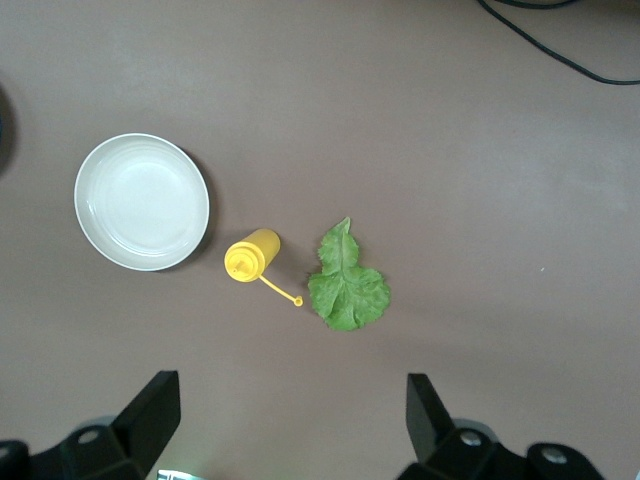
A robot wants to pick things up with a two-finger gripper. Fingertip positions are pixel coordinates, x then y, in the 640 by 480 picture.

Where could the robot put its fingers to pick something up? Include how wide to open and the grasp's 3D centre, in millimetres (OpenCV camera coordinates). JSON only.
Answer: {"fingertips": [[214, 253], [283, 262]], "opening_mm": 83, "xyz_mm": [-88, 19, 462]}

